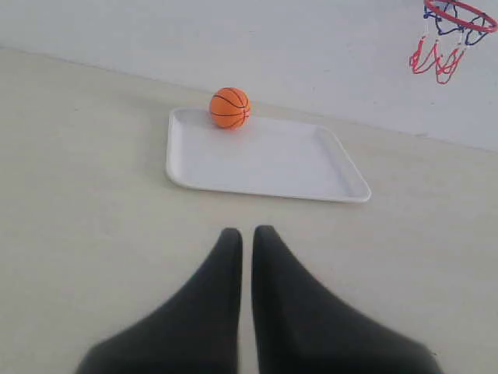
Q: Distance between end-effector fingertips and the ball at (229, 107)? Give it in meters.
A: Close to 0.428 meters.
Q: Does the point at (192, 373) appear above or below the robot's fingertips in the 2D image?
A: The point at (192, 373) appears below the robot's fingertips in the 2D image.
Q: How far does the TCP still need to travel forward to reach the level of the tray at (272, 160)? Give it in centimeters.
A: Estimated 39.2 centimeters.
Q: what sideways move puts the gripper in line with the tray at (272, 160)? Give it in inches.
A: 1.3 inches to the right, approximately.
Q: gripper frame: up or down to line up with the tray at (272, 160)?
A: The gripper should go down.
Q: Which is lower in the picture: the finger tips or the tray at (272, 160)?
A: In the picture, the finger tips appear lower than the tray at (272, 160).
